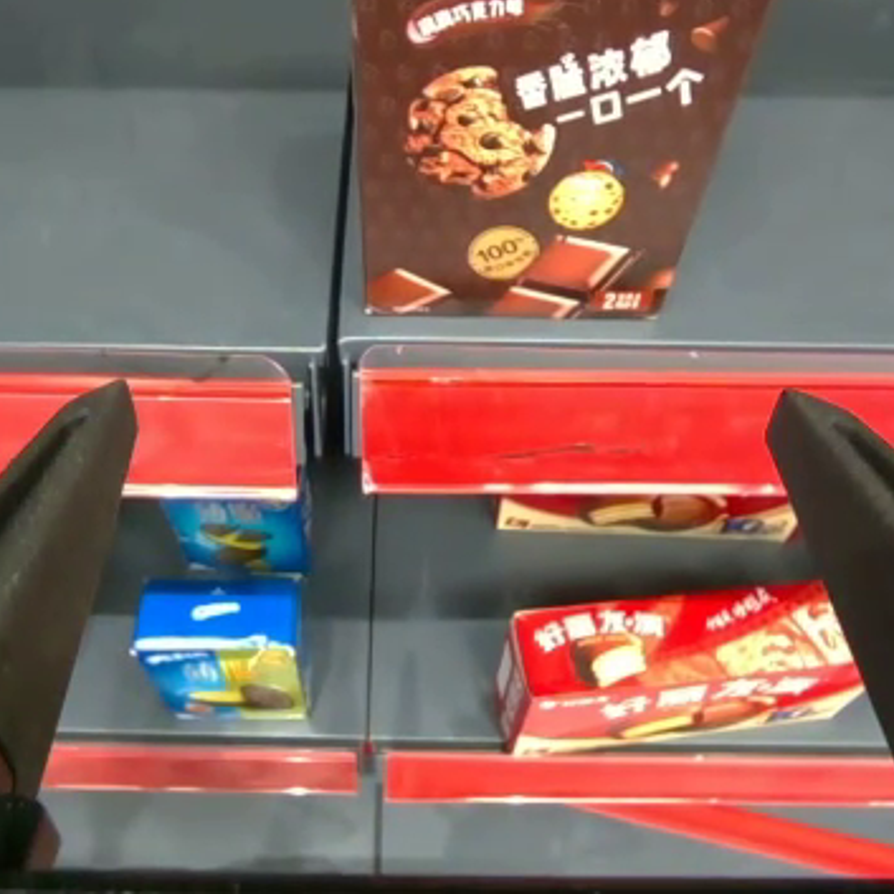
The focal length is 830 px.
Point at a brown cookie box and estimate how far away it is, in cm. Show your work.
Location: (563, 148)
Edges: (358, 150), (717, 150)
Size in pixels = 717 - 358 = 359 px
True size: about 9.0 cm
Distance = focal length * true size / size in pixels = 830 * 9.0 / 359 = 20.8 cm
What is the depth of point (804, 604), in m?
0.51
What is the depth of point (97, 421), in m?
0.11
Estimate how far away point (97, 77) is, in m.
0.35
